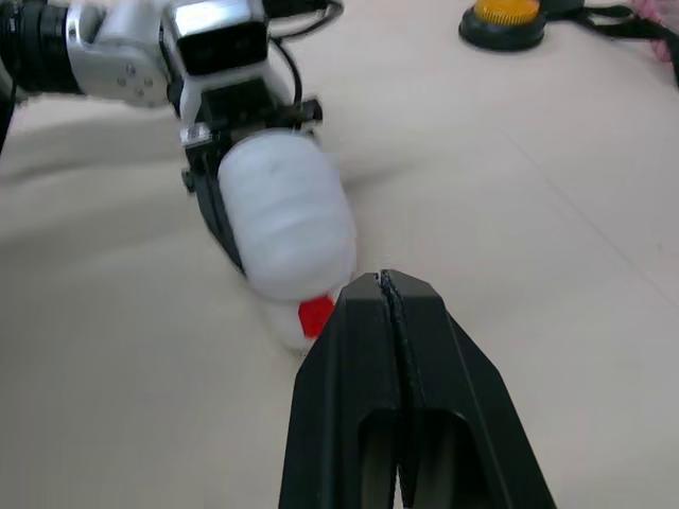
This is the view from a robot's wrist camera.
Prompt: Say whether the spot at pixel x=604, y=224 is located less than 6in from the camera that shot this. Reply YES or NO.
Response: NO

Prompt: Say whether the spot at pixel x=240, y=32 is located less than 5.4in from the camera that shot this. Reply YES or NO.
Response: NO

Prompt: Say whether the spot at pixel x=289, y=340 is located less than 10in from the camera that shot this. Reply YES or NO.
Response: YES

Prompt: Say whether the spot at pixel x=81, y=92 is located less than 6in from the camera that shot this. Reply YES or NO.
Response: NO

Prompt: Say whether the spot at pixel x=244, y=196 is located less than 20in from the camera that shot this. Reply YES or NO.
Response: YES

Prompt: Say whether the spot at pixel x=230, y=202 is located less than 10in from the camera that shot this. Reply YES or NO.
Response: YES

